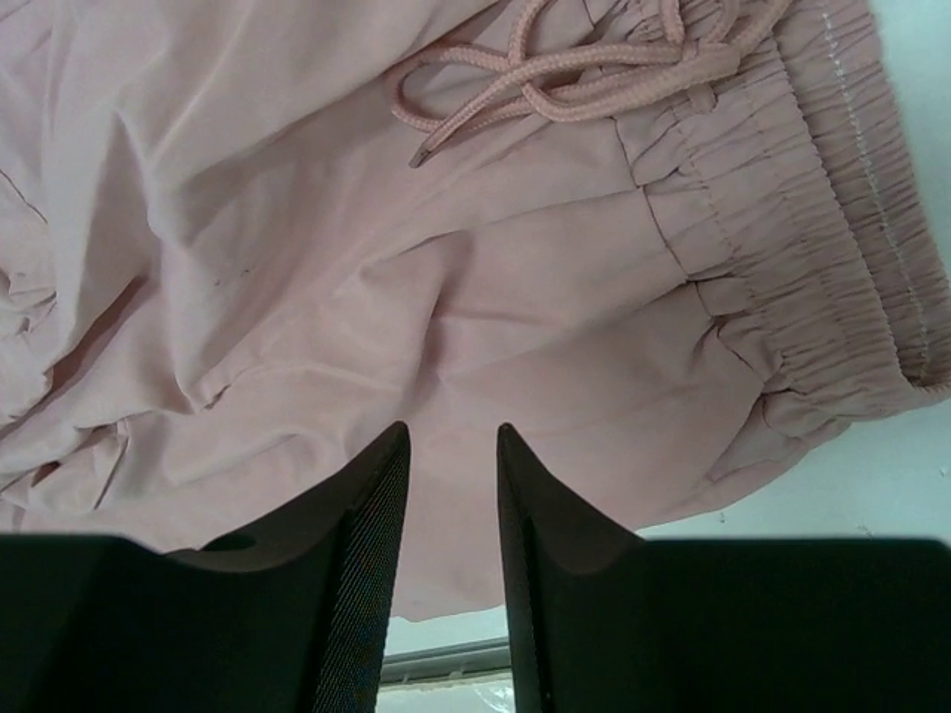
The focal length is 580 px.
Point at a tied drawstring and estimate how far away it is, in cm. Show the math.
Position in the image: (675, 66)
Endpoints: (389, 100), (774, 24)
Size in pixels = √((774 - 389)² + (100 - 24)²) = 392 px
True size ≈ 11.1 cm
Distance = focal length · true size / size in pixels = 580 · 11.1 / 392 = 16.4 cm
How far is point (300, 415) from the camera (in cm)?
24.5
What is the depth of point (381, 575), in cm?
10.5
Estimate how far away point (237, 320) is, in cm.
24.8
